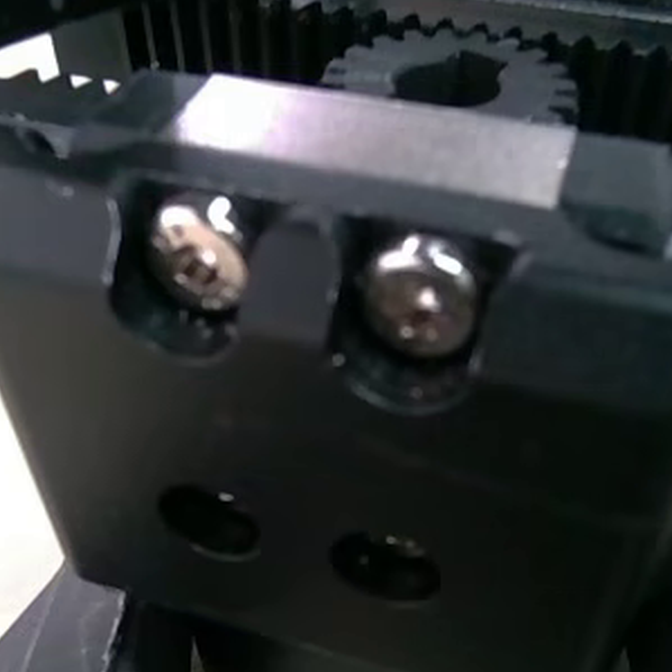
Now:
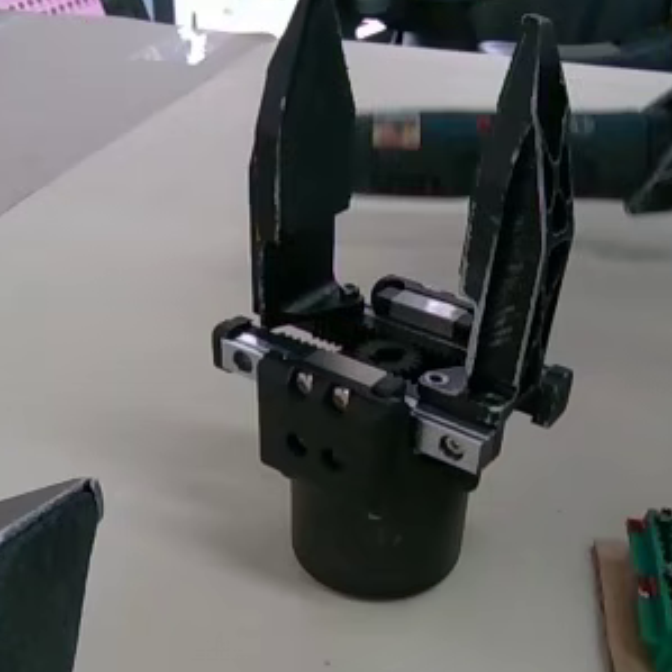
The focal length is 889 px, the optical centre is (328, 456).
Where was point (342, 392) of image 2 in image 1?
[457, 258]
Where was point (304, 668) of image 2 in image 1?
out of view
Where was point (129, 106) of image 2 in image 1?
out of view
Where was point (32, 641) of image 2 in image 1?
on the gripper
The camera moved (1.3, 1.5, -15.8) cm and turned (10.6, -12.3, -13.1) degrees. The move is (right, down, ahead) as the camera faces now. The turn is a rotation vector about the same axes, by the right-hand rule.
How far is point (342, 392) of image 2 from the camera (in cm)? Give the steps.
Match in image 1: (457, 258)
Lens distortion: small
Without the rotation = (457, 258) rotated by (-10.6, 12.3, 13.1) degrees = (680, 476)
Shift in x = 680 - 342 = 338 px
Pixels from centre = 680 - 328 = 352 px
Depth = (focal length · move right - pixels from centre · move ahead) / shift = (889 · 1.3 - 352 · (-15.8)) / 338 = (1155.7 - (-5561.6)) / 338 = 6717.3 / 338 = 19.9 cm
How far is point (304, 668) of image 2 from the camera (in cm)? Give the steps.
Match in image 1: out of view, so can't triangulate
Estimated depth ≈ 21.1 cm
